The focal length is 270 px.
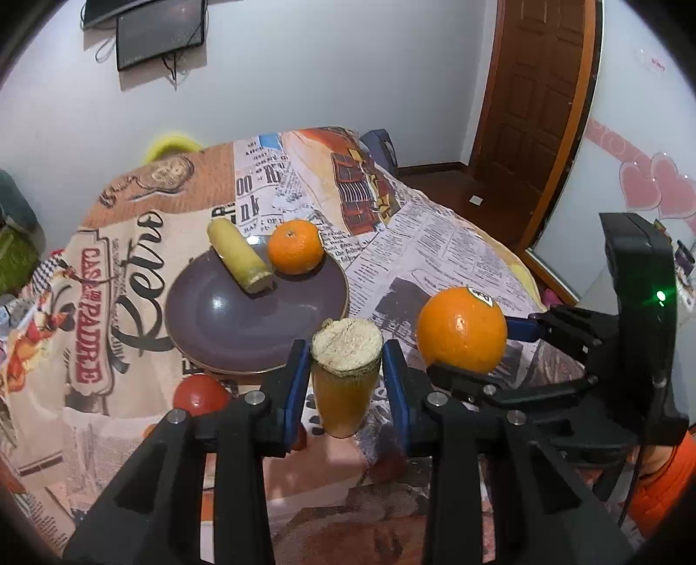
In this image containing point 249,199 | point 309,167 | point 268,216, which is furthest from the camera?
point 309,167

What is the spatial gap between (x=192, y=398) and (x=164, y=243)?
0.274 metres

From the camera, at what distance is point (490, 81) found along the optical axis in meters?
1.382

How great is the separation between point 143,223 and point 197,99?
96.3cm

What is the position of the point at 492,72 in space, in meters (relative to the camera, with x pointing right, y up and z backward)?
(1.071, 1.545, -1.318)

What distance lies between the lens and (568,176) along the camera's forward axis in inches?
32.30

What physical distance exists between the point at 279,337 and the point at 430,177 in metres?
1.982

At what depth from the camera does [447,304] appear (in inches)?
6.37

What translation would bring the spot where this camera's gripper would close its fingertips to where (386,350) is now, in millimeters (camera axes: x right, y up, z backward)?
(16, 5, 20)

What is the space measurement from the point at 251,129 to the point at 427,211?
1125 mm

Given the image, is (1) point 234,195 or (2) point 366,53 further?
(2) point 366,53

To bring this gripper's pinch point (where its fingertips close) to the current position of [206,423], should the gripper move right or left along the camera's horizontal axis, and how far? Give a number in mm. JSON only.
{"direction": "left", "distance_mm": 43}

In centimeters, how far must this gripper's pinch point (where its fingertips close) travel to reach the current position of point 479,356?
8.2

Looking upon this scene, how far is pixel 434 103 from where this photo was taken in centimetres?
149.3

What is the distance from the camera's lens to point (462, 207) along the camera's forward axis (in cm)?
161.9

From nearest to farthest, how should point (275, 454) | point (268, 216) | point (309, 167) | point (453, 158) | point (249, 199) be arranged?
point (275, 454) → point (268, 216) → point (249, 199) → point (309, 167) → point (453, 158)

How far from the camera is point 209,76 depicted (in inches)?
31.83

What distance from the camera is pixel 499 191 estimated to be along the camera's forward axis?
1.790 metres

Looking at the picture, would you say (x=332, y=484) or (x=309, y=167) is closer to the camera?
(x=332, y=484)

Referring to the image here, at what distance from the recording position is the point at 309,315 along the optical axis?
26.0cm

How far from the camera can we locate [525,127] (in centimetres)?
135.3

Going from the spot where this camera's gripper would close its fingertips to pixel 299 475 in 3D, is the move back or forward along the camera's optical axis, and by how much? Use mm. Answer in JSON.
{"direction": "forward", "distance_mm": 22}

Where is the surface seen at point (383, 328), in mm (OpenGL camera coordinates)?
(34, -48, -260)

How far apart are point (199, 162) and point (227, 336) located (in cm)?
43.9

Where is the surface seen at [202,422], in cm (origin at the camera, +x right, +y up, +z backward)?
(-4.5, -4.4, -6.5)

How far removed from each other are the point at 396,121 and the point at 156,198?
1557 mm
